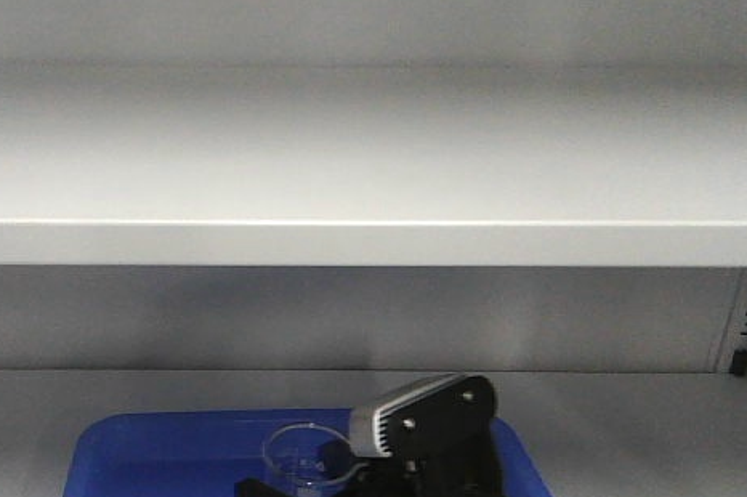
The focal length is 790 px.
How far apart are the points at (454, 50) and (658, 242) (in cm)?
37.4
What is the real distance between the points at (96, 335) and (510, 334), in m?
0.389
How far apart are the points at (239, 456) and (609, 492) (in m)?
0.279
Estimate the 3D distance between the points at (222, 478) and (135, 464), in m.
0.069
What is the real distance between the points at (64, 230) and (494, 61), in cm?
45.9
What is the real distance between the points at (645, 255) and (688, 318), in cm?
48.2
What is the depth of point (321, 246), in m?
0.312
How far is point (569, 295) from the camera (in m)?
0.729
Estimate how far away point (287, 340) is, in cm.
74.6
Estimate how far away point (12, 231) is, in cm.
30.6
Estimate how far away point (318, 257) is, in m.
0.313
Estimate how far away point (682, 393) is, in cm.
70.9
